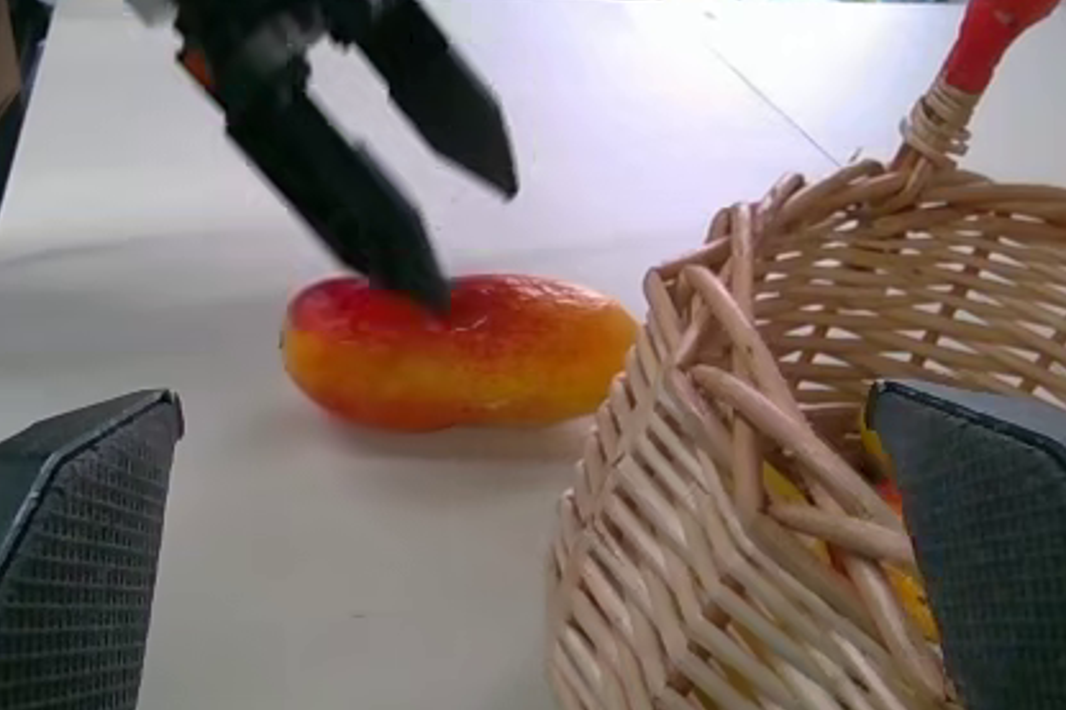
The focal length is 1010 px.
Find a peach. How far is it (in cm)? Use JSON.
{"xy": [529, 352], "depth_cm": 29.4}
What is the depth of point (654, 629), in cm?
18.7
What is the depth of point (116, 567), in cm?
8.2
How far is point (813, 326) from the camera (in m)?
0.27
